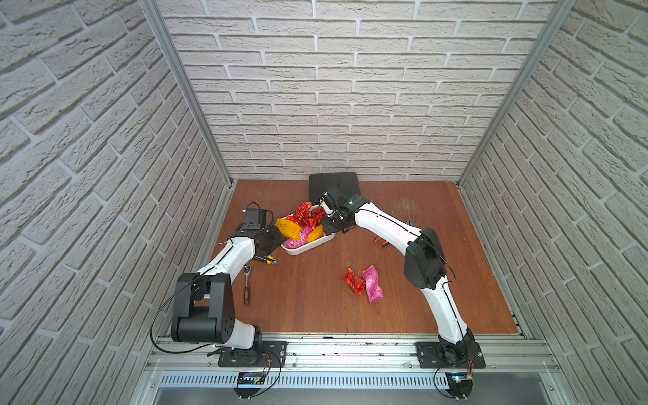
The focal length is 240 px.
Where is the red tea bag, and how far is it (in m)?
(355, 281), 0.871 m
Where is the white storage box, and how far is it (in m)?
(292, 251), 0.941 m
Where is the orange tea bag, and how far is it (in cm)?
(292, 231), 95.3 cm
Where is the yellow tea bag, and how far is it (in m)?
(317, 233), 0.972 m
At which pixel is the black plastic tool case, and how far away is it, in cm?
(348, 183), 120.6 cm
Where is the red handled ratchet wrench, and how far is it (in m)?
(247, 269), 0.919 m
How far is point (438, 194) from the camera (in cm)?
118.9
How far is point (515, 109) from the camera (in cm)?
91.6
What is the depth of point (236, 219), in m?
1.084
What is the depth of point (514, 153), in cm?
91.6
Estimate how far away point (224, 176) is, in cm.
121.9
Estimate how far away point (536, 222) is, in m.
0.807
